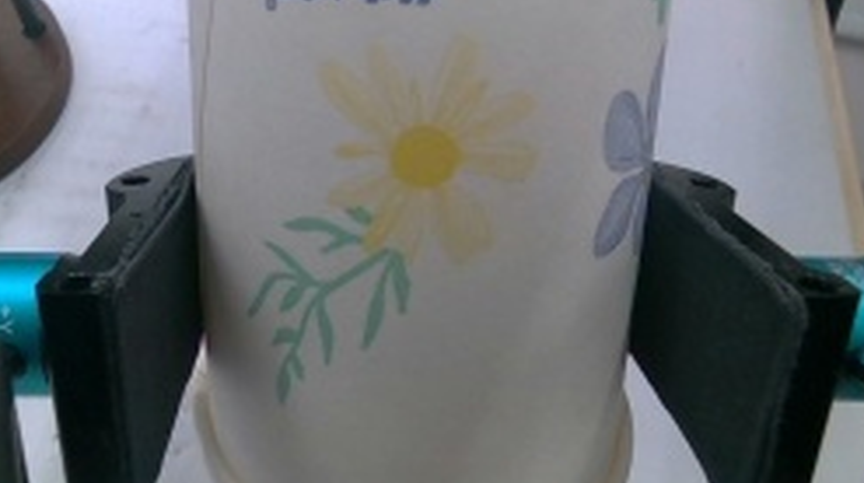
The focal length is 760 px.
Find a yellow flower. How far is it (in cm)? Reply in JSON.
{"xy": [425, 169], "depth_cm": 8.0}
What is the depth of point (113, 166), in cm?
25.1
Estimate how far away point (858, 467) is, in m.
0.193
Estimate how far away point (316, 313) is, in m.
0.087
